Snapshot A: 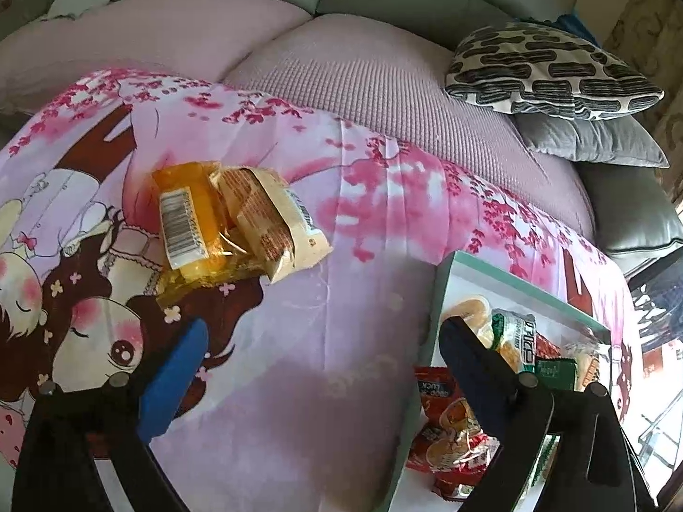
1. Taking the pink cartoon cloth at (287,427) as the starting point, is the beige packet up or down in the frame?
Up.
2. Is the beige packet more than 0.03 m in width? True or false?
True.
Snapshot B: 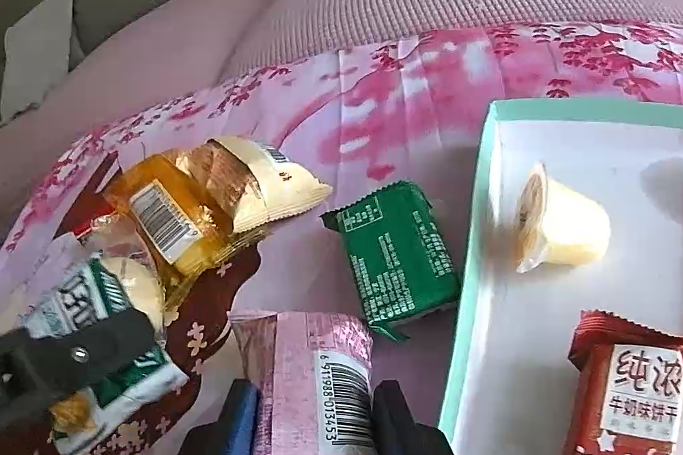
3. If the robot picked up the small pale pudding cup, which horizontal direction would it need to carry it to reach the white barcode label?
Left.
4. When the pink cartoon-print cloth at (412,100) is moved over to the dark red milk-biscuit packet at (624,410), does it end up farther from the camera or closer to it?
Closer.
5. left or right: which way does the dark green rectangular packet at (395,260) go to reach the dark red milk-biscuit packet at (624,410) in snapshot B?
Right.
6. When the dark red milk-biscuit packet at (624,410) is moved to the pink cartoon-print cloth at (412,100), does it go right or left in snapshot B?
Left.
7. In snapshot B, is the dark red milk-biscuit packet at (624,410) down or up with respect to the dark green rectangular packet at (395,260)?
Down.
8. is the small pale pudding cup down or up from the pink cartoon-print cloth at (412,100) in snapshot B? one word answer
Down.
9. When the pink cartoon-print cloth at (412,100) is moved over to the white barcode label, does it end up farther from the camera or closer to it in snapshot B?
Closer.
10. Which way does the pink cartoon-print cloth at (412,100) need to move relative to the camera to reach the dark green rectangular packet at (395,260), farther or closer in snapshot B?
Closer.
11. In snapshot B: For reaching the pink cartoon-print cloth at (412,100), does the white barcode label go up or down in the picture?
Up.
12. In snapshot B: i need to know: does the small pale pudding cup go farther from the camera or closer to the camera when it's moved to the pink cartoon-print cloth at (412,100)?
Farther.
